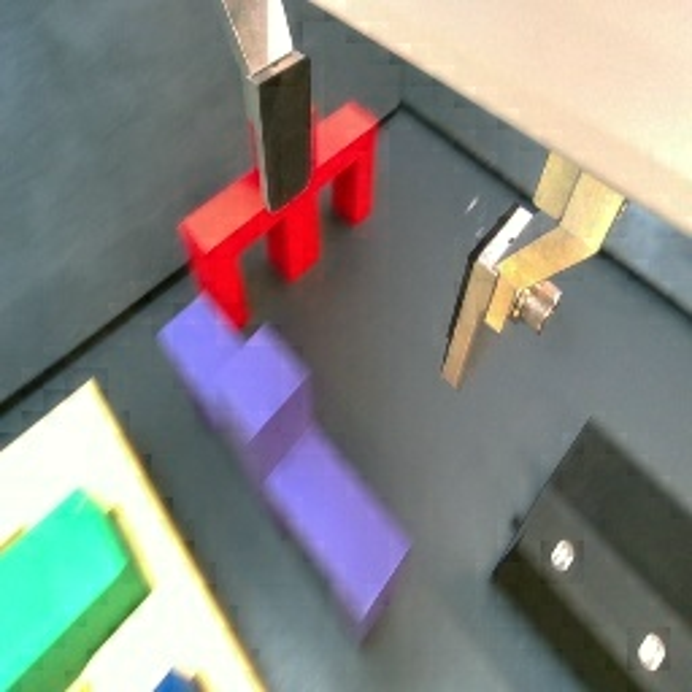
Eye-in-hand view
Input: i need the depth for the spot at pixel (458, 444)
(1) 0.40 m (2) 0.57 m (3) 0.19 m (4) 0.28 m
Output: 4
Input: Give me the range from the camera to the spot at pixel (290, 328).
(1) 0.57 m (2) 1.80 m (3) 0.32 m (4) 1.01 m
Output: 3
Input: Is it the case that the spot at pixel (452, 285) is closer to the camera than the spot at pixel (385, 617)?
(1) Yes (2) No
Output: 2
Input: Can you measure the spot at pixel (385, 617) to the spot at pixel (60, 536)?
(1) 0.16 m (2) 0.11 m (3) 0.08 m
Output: 1
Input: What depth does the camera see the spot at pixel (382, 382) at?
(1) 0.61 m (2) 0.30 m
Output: 2
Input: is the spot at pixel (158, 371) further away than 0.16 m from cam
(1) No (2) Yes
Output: 2
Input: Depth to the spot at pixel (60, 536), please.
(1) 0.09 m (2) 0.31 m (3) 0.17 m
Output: 3
